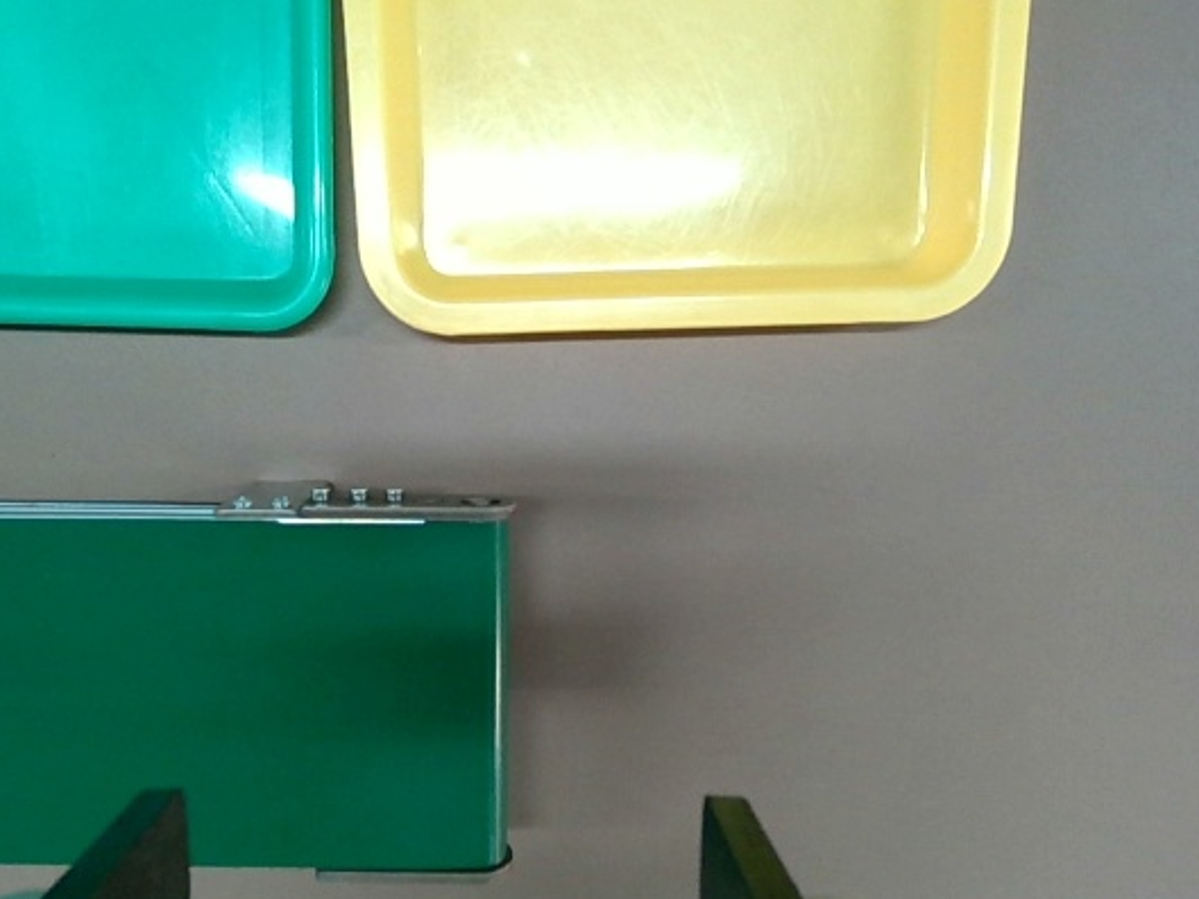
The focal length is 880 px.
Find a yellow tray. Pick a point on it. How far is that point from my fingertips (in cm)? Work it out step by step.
Where the fingertips would meet: pixel (453, 819), depth ≈ 16.4 cm
Yellow tray: pixel (608, 139), depth ≈ 37.2 cm
Forward = object depth - fingertip depth = 37.2 - 16.4 = 20.8 cm
Right of the fingertips ≈ 5.2 cm
Down from the fingertips ≈ -21.3 cm
Distance = √(forward² + right² + down²) = √(20.8² + 5.2² + (-21.3)²) = 30.2 cm
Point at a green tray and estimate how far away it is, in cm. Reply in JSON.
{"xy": [55, 139], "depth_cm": 37.3}
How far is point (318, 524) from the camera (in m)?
0.337
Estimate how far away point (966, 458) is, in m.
0.398
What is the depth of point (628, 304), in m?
0.364
